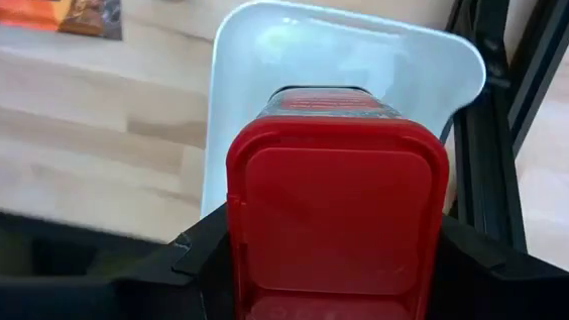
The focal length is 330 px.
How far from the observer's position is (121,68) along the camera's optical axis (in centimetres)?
25.3

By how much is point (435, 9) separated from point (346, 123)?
0.21 meters

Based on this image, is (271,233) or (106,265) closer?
(271,233)

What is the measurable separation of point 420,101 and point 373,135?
14.2cm

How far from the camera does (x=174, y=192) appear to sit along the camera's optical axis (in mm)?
291

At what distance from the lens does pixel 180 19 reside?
0.24 metres

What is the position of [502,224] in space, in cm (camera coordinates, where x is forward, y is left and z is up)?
(15.7, -10.8, -3.2)

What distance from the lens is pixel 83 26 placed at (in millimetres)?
239

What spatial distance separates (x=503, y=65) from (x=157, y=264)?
198 mm

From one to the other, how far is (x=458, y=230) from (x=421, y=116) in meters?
0.13

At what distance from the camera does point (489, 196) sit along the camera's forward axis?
161mm

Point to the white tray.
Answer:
(275, 43)

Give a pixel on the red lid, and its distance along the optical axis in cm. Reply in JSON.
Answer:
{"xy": [338, 192], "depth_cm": 6.9}

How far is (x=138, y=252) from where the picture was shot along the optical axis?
31.4 cm

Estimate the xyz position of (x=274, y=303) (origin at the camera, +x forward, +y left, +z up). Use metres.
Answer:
(0.079, 0.002, -0.034)

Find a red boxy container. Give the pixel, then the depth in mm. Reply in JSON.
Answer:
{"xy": [338, 216], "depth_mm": 70}

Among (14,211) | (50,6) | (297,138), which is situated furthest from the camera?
(14,211)

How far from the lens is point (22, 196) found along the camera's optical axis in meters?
0.30

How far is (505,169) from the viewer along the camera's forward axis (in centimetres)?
16.2

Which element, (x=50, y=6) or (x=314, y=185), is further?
(x=50, y=6)
